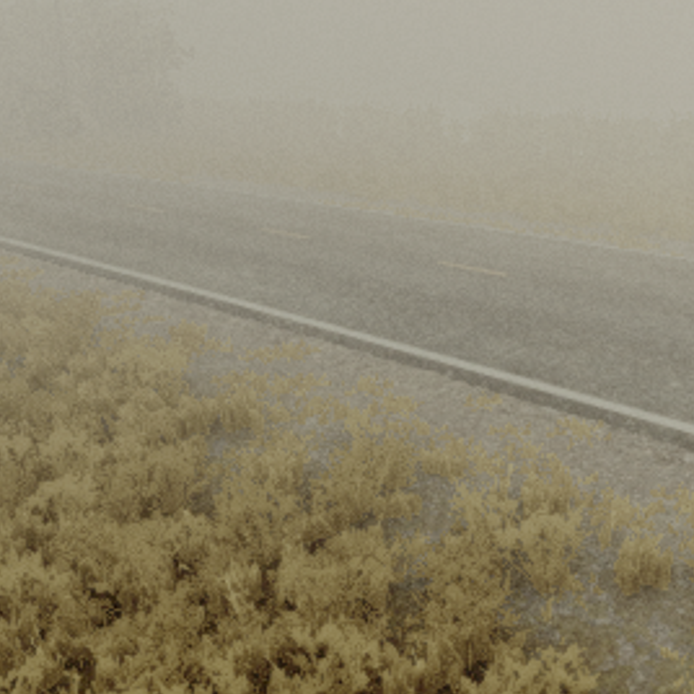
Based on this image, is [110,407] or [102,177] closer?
[110,407]

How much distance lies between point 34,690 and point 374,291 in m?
8.89

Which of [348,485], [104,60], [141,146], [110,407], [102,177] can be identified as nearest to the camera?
[348,485]

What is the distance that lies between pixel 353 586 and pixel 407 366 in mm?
5184

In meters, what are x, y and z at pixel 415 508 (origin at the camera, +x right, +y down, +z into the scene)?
(0.65, 1.46, 7.42)

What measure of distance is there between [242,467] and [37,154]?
2971cm

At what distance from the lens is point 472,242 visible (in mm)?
16796

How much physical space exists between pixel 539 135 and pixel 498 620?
1171 inches

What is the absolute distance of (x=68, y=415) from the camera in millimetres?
9147

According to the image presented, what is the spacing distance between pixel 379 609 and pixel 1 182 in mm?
23287

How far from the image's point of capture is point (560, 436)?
875 cm

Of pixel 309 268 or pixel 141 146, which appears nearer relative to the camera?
pixel 309 268

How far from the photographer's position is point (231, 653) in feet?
17.5

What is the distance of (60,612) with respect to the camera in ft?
20.4

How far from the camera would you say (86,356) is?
11383 millimetres

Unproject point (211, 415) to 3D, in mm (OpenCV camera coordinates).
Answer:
(-1469, 772, 9499)

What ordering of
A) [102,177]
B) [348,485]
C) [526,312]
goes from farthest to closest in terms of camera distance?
[102,177]
[526,312]
[348,485]
